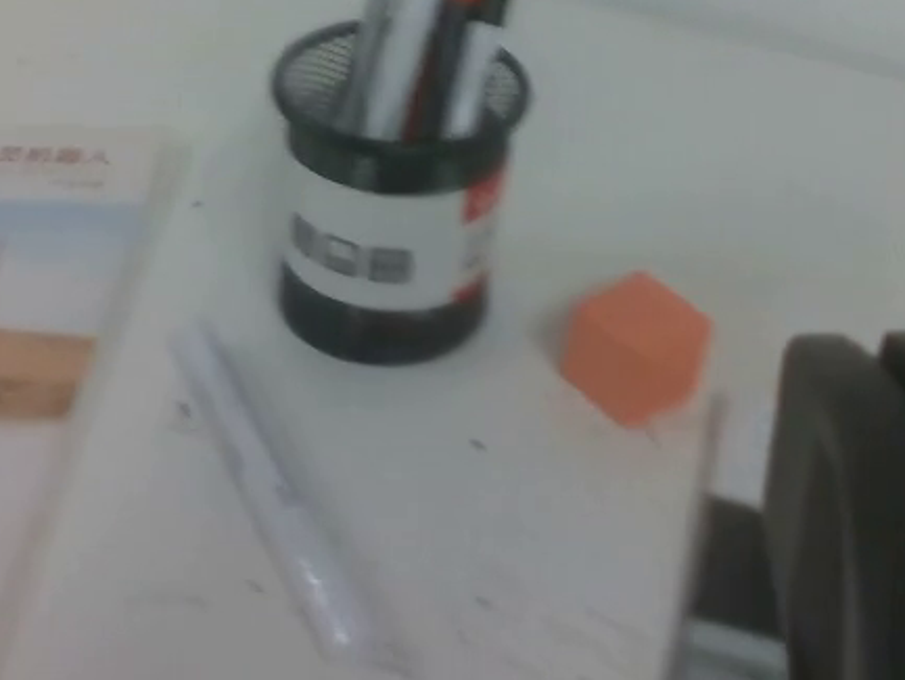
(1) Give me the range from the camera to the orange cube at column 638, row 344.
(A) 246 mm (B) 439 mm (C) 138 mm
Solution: B
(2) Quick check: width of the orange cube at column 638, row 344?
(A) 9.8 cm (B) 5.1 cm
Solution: B
